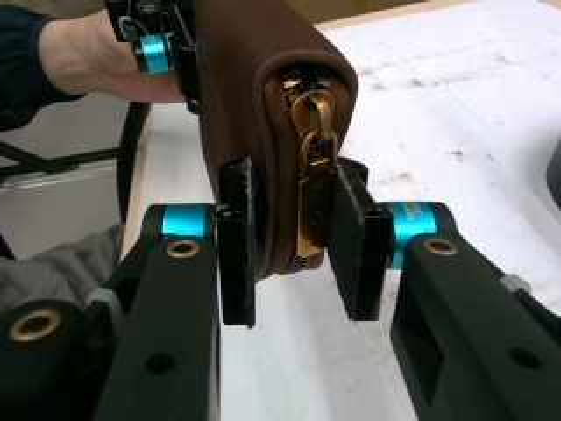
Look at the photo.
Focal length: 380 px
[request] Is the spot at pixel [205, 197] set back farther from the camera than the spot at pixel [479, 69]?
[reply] no
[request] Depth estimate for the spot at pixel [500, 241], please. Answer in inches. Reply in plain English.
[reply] The spot at pixel [500, 241] appears at a camera distance of 9.6 inches.
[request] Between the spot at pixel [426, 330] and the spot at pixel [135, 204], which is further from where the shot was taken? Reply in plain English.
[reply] Given the spot at pixel [135, 204] and the spot at pixel [426, 330], the farther one from the lens is the spot at pixel [135, 204].
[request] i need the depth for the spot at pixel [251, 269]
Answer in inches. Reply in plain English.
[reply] In camera coordinates, the spot at pixel [251, 269] has a depth of 3.4 inches.
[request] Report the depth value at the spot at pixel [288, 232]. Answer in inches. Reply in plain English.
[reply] The spot at pixel [288, 232] sits 4.2 inches from the camera.
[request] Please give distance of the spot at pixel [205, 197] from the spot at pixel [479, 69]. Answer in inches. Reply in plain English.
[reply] The straight-line distance between the spot at pixel [205, 197] and the spot at pixel [479, 69] is 12.2 inches.
